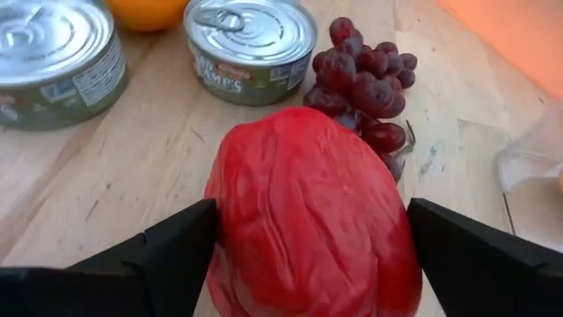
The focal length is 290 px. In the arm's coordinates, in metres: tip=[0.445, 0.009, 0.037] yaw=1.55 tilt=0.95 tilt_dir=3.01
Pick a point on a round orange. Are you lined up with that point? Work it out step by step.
Round orange: pixel (145, 16)
Going straight down, the gripper lands at: (310, 208)
Error right in the picture ≈ -0.097 m
Error up in the picture ≈ 0.127 m
Picture right, in the arm's axes = (cos(yaw), sin(yaw)) = (cos(1.55), sin(1.55)) = (0.021, 1.000)
Picture up, in the arm's axes = (-sin(yaw), cos(yaw)) = (-1.000, 0.021)
Move = error right · picture right + error up · picture up = -0.097 · (0.021, 1.000) + 0.127 · (-1.000, 0.021) = (-0.129, -0.094) m
Goal = tip + move = (0.445, 0.009) + (-0.129, -0.094) = (0.316, -0.085) m
Distance to move = √((-0.129)² + (-0.094)²) = 0.160 m
Lined up (within 0.02 m)? 0.160 ≥ 0.02, so no
